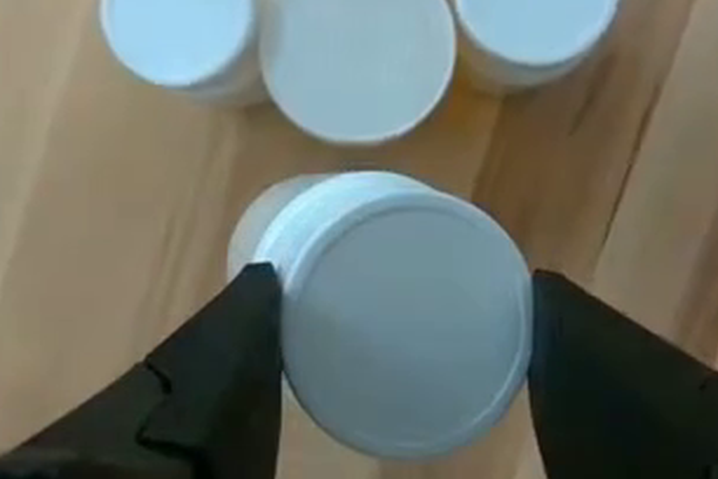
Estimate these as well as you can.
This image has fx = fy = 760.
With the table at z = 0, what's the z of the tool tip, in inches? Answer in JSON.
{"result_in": 5.1}
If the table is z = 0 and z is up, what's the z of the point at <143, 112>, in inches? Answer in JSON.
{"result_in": 0.0}
